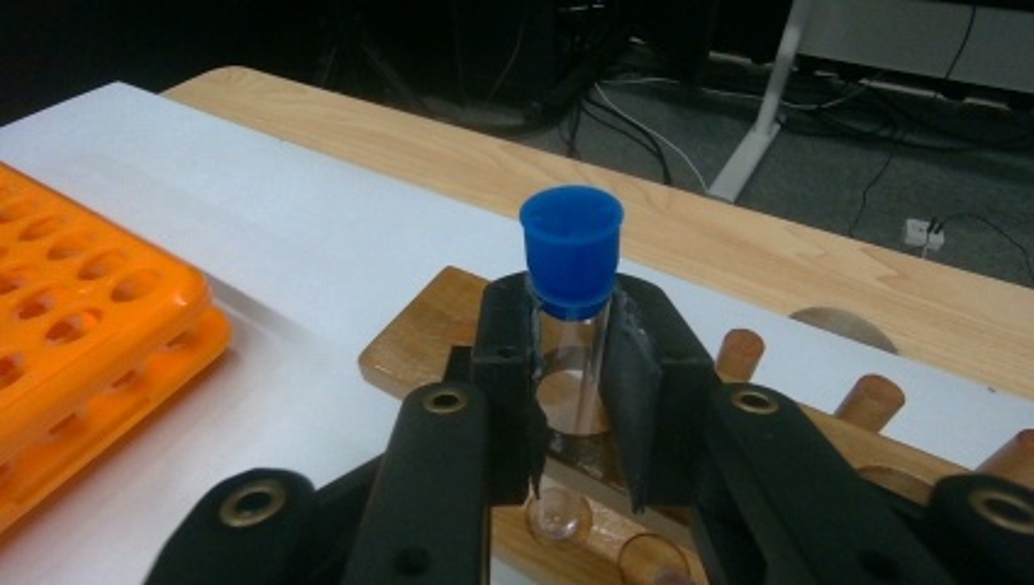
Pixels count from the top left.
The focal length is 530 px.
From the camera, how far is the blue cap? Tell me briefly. It's about 7 cm away.
